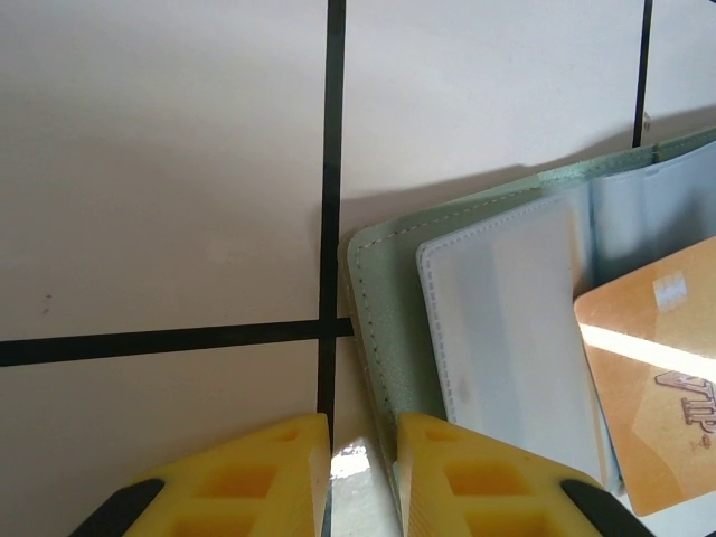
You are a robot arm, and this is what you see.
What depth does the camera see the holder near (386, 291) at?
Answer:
9.2 cm.
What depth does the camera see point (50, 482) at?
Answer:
7.2 cm.
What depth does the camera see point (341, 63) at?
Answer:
8.7 cm.
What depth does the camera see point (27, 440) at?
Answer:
7.0 cm.
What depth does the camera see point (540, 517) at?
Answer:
5.7 cm.
